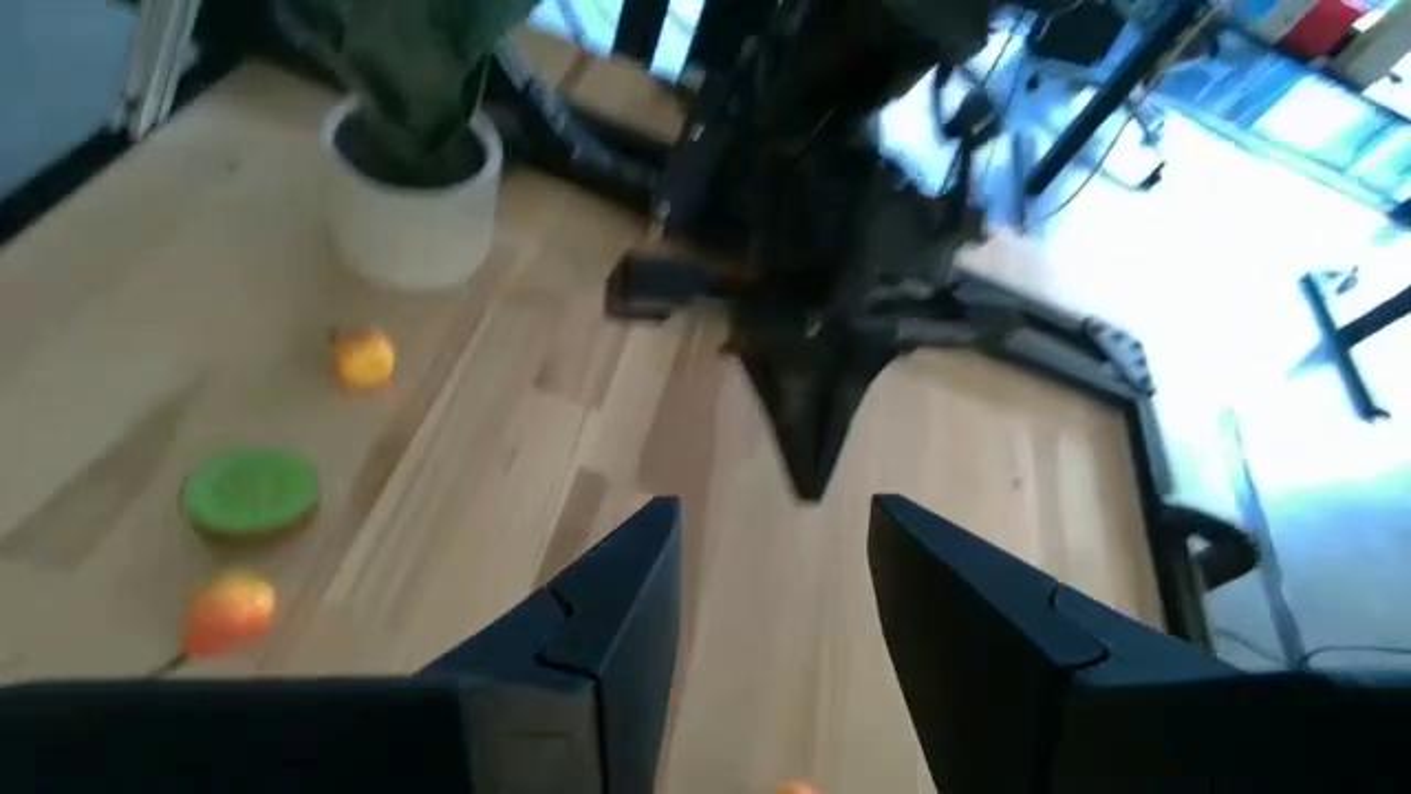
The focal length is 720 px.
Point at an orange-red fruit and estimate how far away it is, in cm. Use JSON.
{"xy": [228, 614], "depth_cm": 28.9}
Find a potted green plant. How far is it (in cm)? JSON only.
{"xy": [408, 188], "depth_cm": 40.2}
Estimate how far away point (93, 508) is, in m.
0.315
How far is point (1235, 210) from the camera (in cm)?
312.0
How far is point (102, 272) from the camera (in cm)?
37.7
